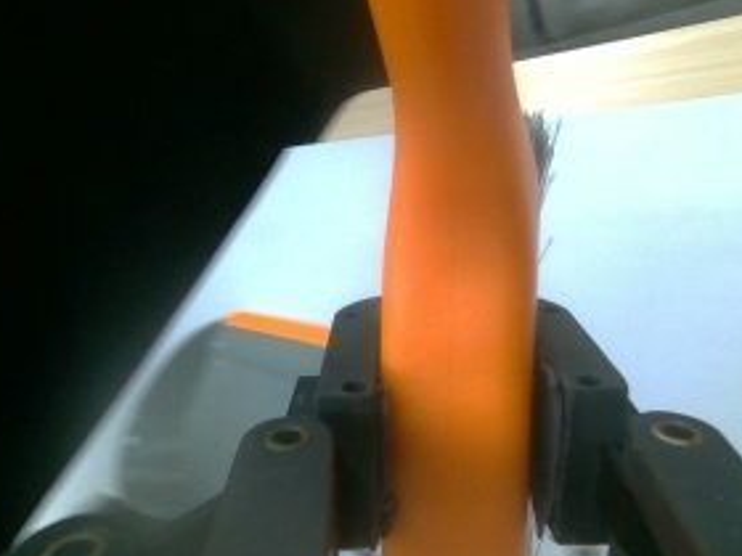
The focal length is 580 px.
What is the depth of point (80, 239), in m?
0.708
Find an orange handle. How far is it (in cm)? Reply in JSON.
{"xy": [459, 266], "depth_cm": 8.0}
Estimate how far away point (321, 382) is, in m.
0.079
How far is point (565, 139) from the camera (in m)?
0.359
